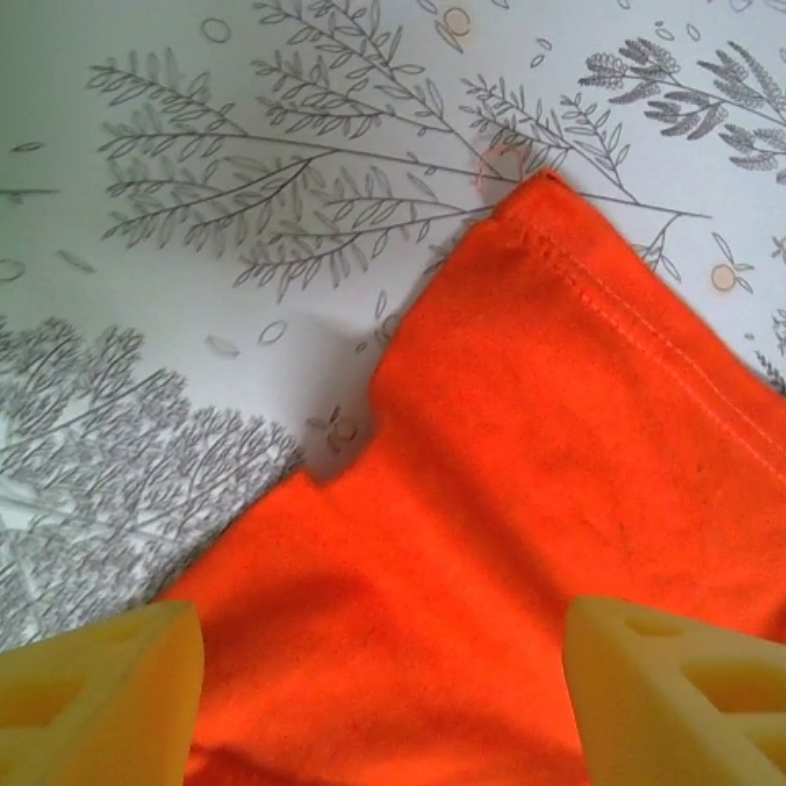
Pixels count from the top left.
Operator: What side-to-side motion aligns the claw with the orange cloth at pixel (x=575, y=442)?
(A) left by 5.3 cm
(B) right by 5.3 cm
Robot: B
Operator: What distance along the pointing axis separates the jaws from the orange cloth at pixel (x=575, y=442)?
(A) 1.8 cm
(B) 17.2 cm
(C) 3.8 cm
(D) 8.1 cm
Robot: D
